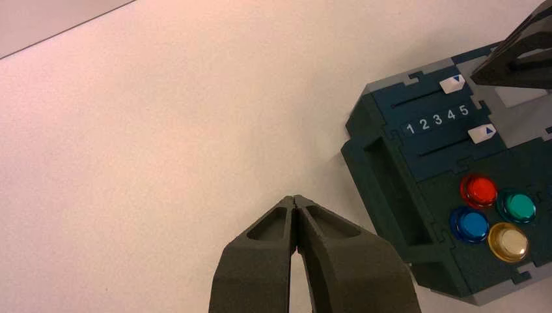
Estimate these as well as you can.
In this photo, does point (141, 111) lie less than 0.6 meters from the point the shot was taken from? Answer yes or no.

yes

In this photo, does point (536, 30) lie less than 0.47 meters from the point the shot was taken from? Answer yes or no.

yes

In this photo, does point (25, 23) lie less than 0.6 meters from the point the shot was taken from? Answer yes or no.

yes

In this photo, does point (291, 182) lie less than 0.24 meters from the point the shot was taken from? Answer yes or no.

no

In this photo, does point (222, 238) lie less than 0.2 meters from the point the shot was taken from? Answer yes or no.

no

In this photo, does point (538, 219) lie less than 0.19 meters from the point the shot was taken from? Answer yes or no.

no

